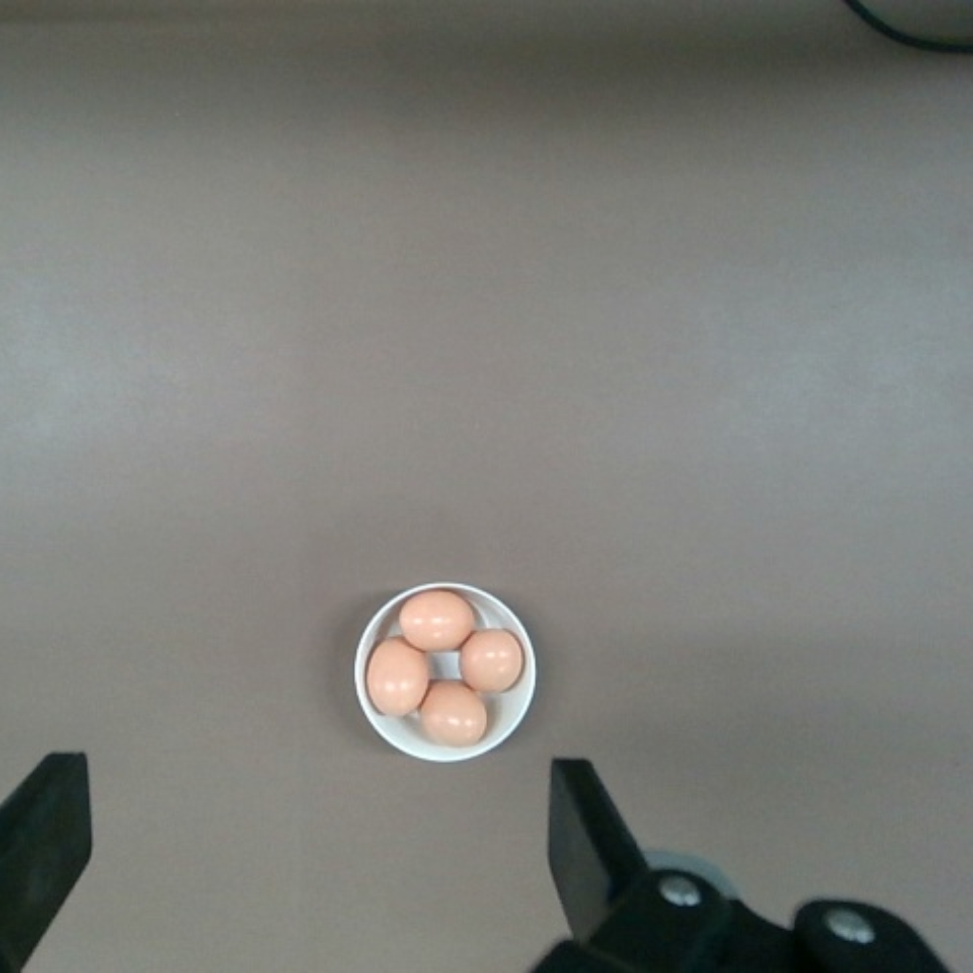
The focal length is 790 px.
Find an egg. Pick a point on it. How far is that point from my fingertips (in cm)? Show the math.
Where the fingertips would meet: pixel (326, 775), depth ≈ 16.4 cm
Egg: pixel (491, 653), depth ≈ 52.1 cm
Forward = object depth − fingertip depth = 52.1 − 16.4 = 35.7 cm
Right of the fingertips ≈ 8.6 cm
Down from the fingertips ≈ 4.9 cm
Total distance = √(forward² + right² + down²) = √(35.7² + 8.6² + 4.9²) = 37.0 cm
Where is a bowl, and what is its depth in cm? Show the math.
Pixel: (505, 708)
Edges: (355, 671), (536, 671)
Span in pixels = 536 − 355 = 181 px
Real span ≈ 12.2 cm
Distance = focal length × real span ÷ span in pixels = 790 × 12.2 ÷ 181 = 53.2 cm
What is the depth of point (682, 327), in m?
0.560
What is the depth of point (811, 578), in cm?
56.3
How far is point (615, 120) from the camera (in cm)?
55.8
